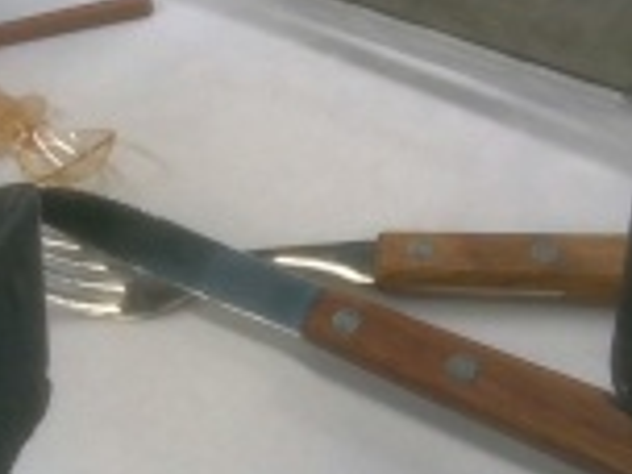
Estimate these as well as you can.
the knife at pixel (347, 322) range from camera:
197 mm
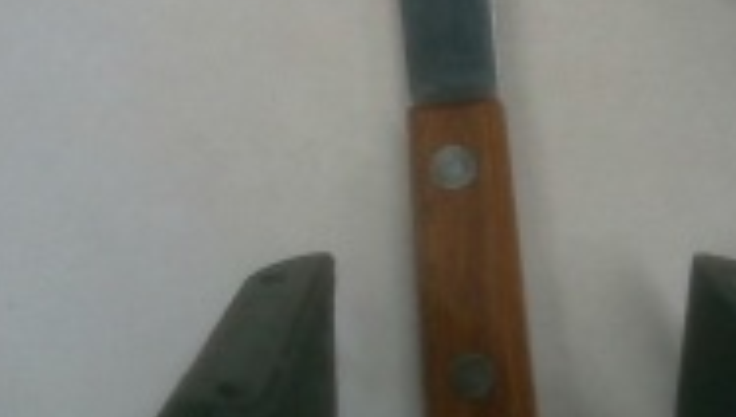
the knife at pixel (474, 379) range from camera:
103 mm
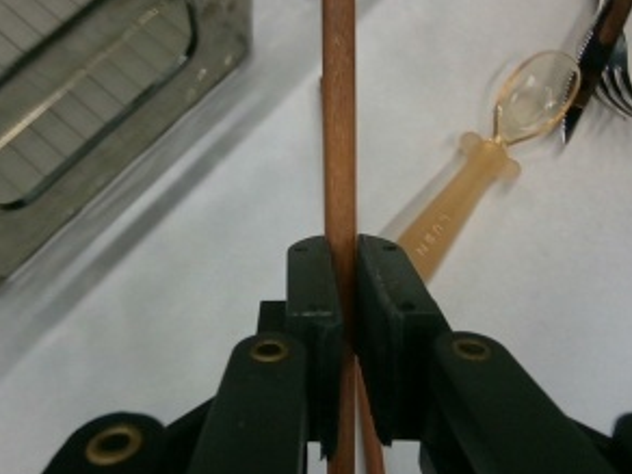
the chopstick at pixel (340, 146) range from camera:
90 mm
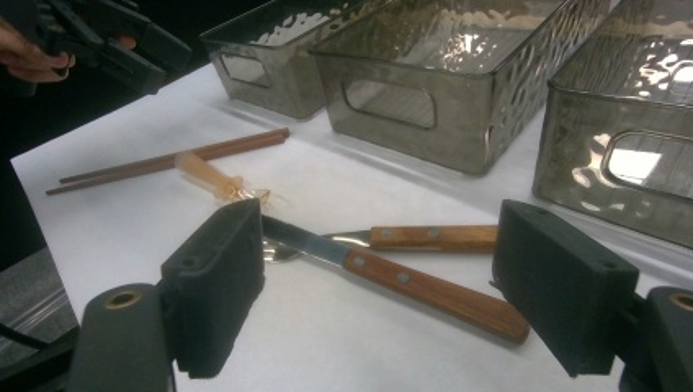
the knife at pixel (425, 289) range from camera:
181 mm
